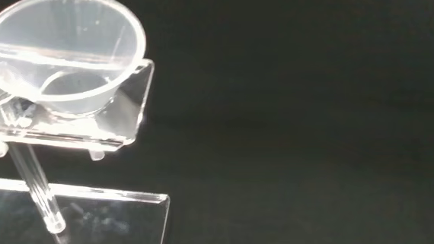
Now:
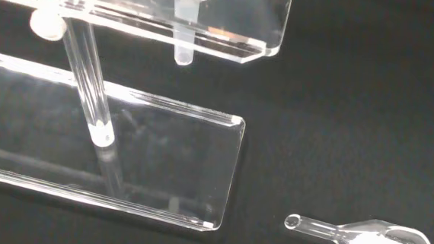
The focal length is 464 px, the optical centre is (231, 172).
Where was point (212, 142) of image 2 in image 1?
[145, 216]
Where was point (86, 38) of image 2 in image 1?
[29, 154]
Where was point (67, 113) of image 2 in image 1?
[28, 212]
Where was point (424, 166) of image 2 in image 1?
[314, 209]
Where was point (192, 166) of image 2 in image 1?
[129, 237]
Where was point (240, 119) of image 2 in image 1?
[166, 196]
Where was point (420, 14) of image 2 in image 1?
[301, 97]
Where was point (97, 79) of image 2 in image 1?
[43, 183]
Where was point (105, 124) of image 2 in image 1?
[55, 216]
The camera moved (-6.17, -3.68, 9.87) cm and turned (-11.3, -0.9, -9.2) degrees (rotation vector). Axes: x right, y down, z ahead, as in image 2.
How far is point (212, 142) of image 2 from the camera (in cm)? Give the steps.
Same point in image 1: (145, 216)
Lens distortion: small
Corrected for the turn = (145, 216) rotated by (11.3, 0.9, 9.2) degrees = (154, 111)
Disparity in x = 154 - 212 = -58 px
Pixels from centre = 154 - 231 = -77 px
Depth = (focal length * move right - pixels from centre * move ahead) / disparity = (464 * (-6.17) - (-77) * 9.87) / (-58) = (-2862.88 - (-759.99)) / (-58) = -2102.89 / (-58) = 36.3 cm
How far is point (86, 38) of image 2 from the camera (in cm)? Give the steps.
Same point in image 1: (29, 154)
Lens distortion: small
Corrected for the turn = (29, 154) rotated by (11.3, 0.9, 9.2) degrees = (44, 28)
Disparity in x = 44 - 86 = -42 px
Pixels from centre = 44 - 231 = -187 px
Depth = (focal length * move right - pixels from centre * move ahead) / disparity = (464 * (-6.17) - (-187) * 9.87) / (-42) = (-2862.88 - (-1845.69)) / (-42) = -1017.19 / (-42) = 24.2 cm
